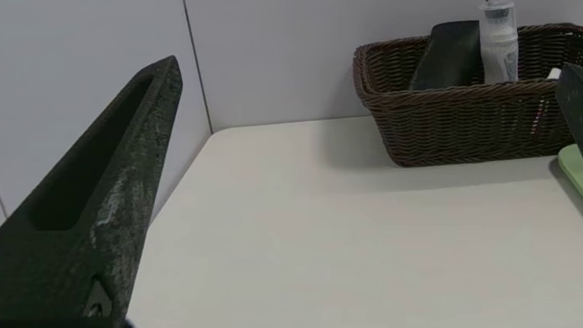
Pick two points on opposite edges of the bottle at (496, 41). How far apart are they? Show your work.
Actual size ≈ 3.9 cm
Opposite edges: (479, 42), (517, 40)
Apparent size = sqrt((517 - 479)^2 + (42 - 40)^2) = 38 px
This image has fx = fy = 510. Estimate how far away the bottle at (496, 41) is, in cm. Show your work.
Distance from the camera = focal length * actual size / apparent size = 510 * 3.9 / 38 = 52.3 cm
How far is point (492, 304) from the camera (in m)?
0.363
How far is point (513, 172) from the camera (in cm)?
52.9
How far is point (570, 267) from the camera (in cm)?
38.9
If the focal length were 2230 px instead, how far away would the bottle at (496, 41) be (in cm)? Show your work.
Distance from the camera = focal length * actual size / apparent size = 2230 * 3.9 / 38 = 228.9 cm
